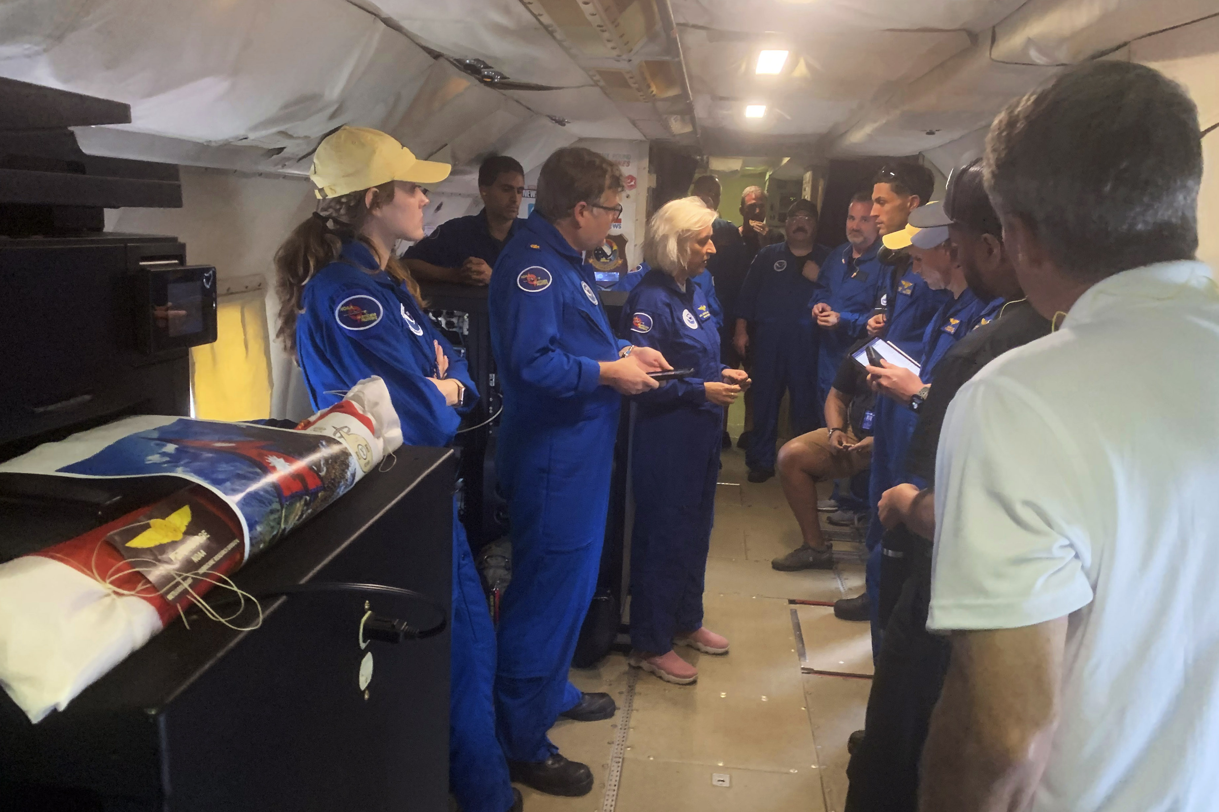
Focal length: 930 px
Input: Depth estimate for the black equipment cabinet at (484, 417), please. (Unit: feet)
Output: 10.0
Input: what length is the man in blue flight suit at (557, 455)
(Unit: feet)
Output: 5.7
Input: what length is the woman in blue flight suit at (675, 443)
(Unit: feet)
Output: 5.1
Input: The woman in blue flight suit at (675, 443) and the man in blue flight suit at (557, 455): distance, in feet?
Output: 2.0
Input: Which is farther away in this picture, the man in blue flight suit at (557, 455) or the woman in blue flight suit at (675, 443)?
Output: woman in blue flight suit
